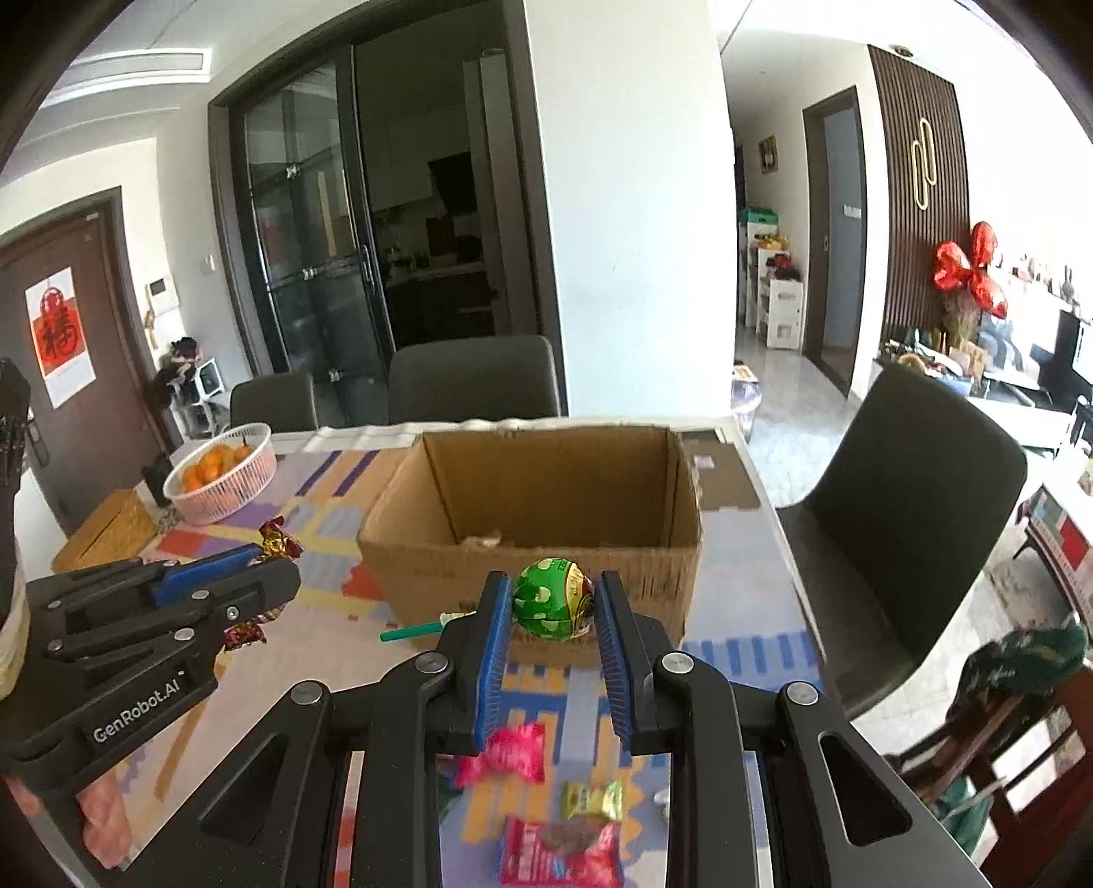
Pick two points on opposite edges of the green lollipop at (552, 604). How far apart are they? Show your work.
Real span: about 2.5 cm
Edge pixels: (552, 557), (552, 641)
Span in the image = 641 - 557 = 84 px
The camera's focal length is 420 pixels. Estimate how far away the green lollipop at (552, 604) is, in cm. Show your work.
Depth = focal length * real span / span in the image = 420 * 2.5 / 84 = 12.5 cm
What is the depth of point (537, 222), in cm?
119.1
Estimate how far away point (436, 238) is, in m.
3.341
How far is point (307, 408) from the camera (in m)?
0.853
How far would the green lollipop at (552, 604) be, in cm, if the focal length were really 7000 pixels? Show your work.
Depth = focal length * real span / span in the image = 7000 * 2.5 / 84 = 208.3 cm
